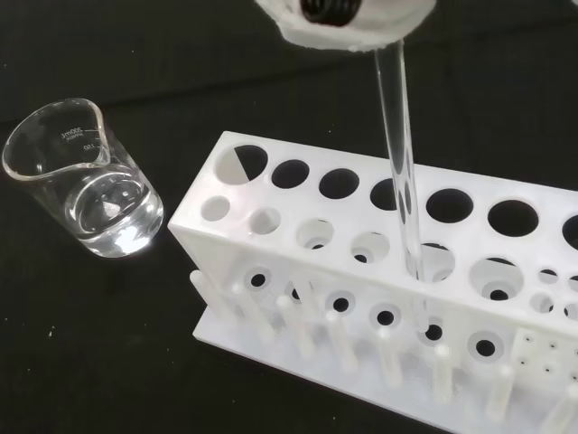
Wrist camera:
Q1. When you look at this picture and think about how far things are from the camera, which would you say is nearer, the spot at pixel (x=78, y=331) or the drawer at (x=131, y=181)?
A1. The camera can't see the drawer from here.

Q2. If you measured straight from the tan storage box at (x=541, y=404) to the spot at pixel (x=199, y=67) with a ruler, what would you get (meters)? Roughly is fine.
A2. This image doesn't seem to have a tan storage box in it.

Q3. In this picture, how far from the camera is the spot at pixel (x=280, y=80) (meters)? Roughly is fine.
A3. 0.48 m

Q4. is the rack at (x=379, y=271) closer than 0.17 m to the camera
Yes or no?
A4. no

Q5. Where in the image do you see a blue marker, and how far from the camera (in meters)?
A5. I can't tell, because I don't see any blue marker.

